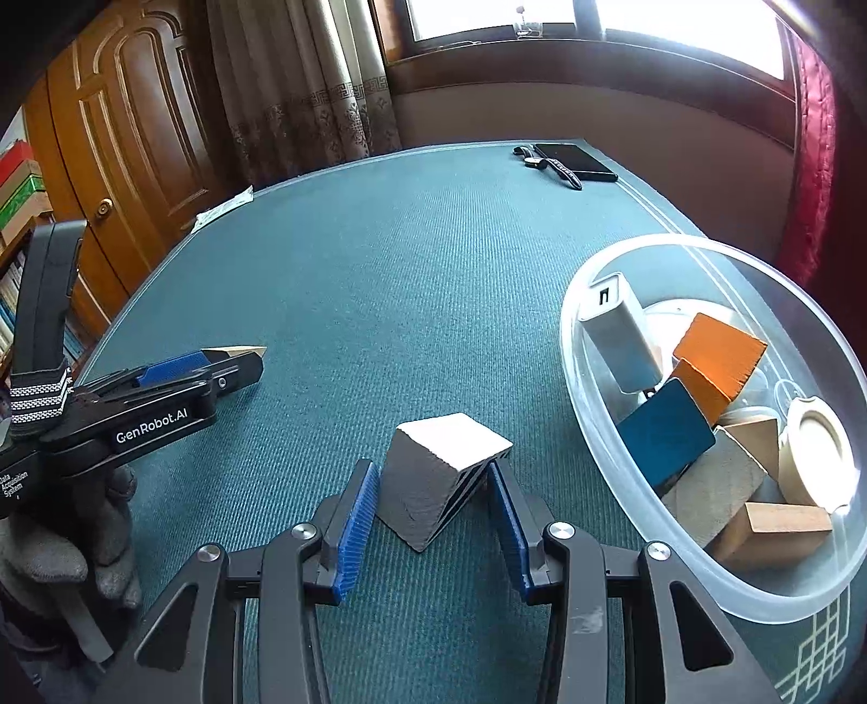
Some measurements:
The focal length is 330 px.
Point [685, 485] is 1.5 cm above the tabletop.
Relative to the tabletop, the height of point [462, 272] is 0.0 cm.
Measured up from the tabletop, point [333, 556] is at 5.2 cm.
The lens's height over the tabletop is 12.8 cm.
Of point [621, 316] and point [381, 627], point [621, 316] is higher.
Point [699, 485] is 1.8 cm above the tabletop.
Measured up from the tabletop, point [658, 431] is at 2.5 cm.
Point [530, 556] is 4.5 cm above the tabletop.
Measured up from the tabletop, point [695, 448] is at 3.0 cm.
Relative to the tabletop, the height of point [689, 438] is 3.0 cm.
